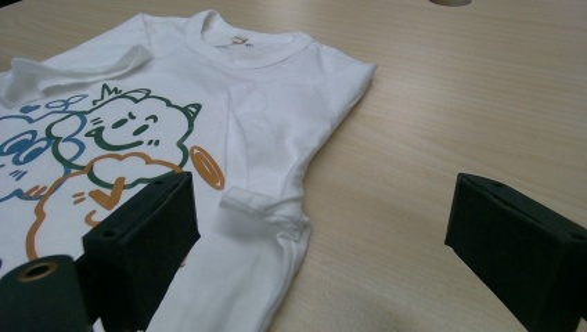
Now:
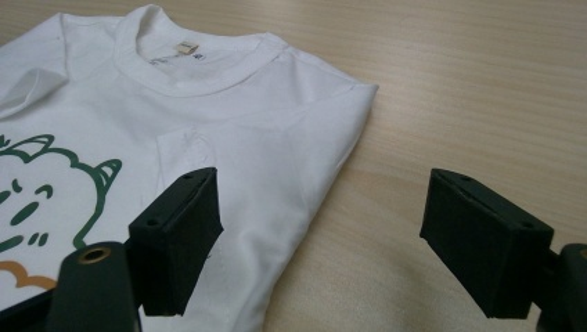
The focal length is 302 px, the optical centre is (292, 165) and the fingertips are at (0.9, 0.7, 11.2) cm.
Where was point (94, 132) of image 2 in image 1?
[179, 87]
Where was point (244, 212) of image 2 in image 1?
[289, 129]
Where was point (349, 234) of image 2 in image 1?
[356, 145]
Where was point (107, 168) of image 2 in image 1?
[191, 107]
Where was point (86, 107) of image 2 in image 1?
[170, 73]
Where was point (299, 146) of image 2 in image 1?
[324, 94]
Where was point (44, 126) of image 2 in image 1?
[143, 83]
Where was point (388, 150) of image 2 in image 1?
[386, 104]
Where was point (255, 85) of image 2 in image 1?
[292, 63]
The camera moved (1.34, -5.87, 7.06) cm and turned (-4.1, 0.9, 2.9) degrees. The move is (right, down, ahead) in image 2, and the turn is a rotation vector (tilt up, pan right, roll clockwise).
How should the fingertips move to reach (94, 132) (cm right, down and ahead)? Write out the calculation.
Same point in image 1: (179, 87)
Lens distortion: small
Corrected for the turn = (179, 87) rotated by (4.1, -0.9, -2.9) degrees = (167, 69)
Parallax in x = 167 - 94 = 73 px
Pixels from centre = 167 - 292 = -125 px
Depth = (focal length × move right - pixels from centre × move ahead) / parallax = (302 × 1.34 - (-125) × 7.06) / 73 = (404.68 - (-882.5)) / 73 = 1287.18 / 73 = 17.6 cm
Right of the camera = (x - centre x) × depth / focal length = (94 - 292) × 17.6 / 302 = -11.5 cm
Down from the camera = (y - centre y) × depth / focal length = (132 - 165) × 17.6 / 302 = -1.9 cm
From the fingertips = (right, down, depth) - fingertips = (-11.5, -1.9, 17.6) - (0.9, 0.7, 11.2) = (-12.4, -2.6, 6.4) cm
Would the fingertips close on that exact spot? no
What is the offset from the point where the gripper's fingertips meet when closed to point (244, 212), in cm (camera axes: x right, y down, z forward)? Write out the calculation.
Same point in image 1: (289, 129)
Lens distortion: small
Corrected for the turn = (289, 129) rotated by (4.1, -0.9, -2.9) degrees = (282, 107)
Parallax in y = 107 - 212 = -105 px
Pixels from centre = 107 - 165 = -58 px
Depth = (focal length × move down - pixels from centre × move ahead) / parallax = (302 × (-5.87) - (-58) × 7.06) / (-105) = (-1772.74 - (-409.48)) / (-105) = -1363.26 / (-105) = 13.0 cm
Right of the camera = (x - centre x) × depth / focal length = (244 - 292) × 13.0 / 302 = -2.1 cm
Down from the camera = (y - centre y) × depth / focal length = (212 - 165) × 13.0 / 302 = 2.0 cm
From the fingertips = (right, down, depth) - fingertips = (-2.1, 2.0, 13.0) - (0.9, 0.7, 11.2) = (-3.0, 1.3, 1.8) cm
Would the fingertips close on that exact spot? no
